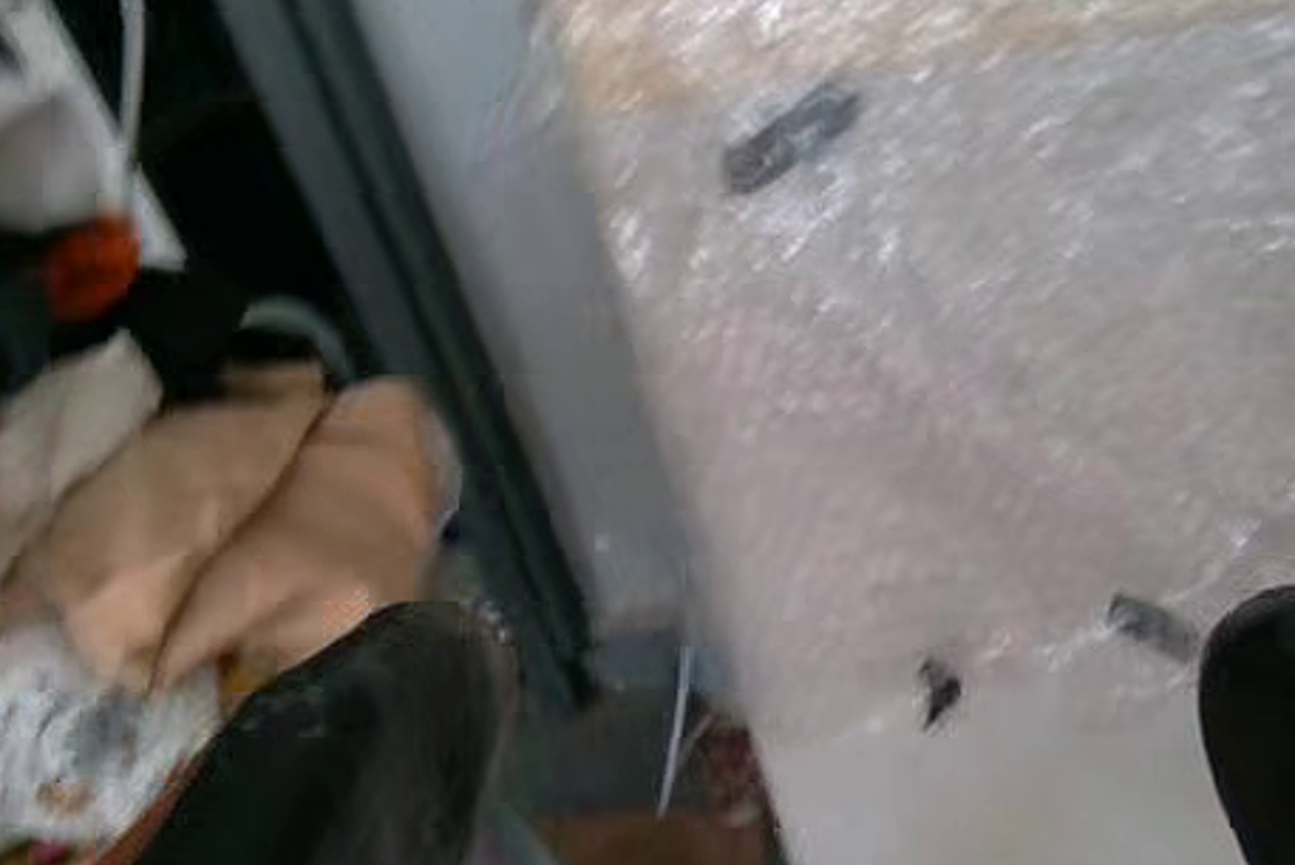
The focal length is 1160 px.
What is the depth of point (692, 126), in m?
0.375
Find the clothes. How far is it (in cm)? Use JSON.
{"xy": [185, 548], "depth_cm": 44.5}
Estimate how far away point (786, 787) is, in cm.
56.3
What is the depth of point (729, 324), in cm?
41.0
